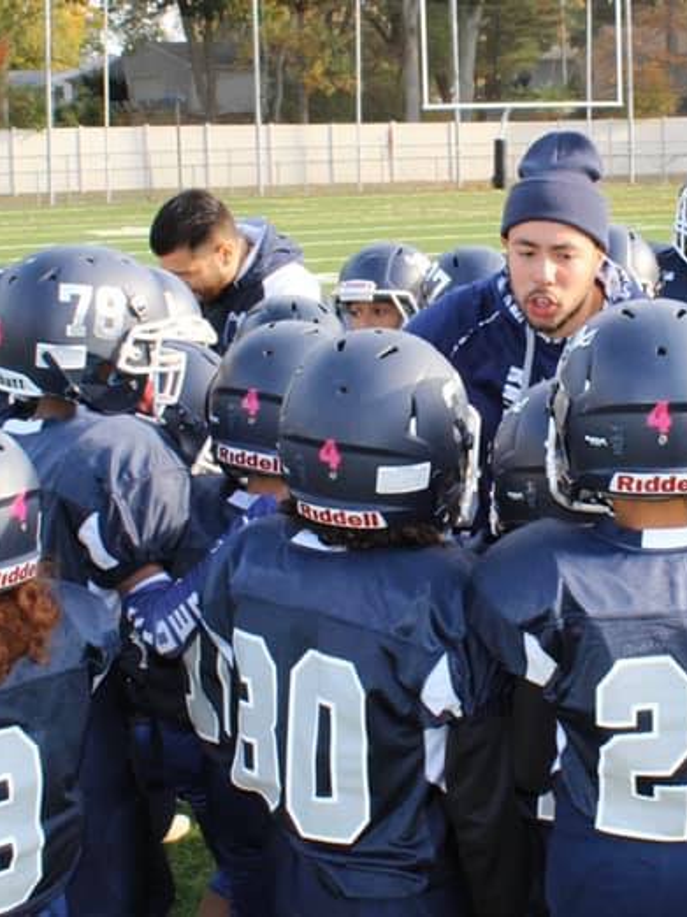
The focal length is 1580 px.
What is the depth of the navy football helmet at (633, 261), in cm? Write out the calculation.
Opposite edges: (611, 227), (657, 293)
Real size ≈ 30.1 cm
Size in pixels = √((657 - 611)² + (293 - 227)²) = 80 px
Distance from the camera = focal length × real size / size in pixels = 1580 × 30.1 / 80 = 594.5 cm
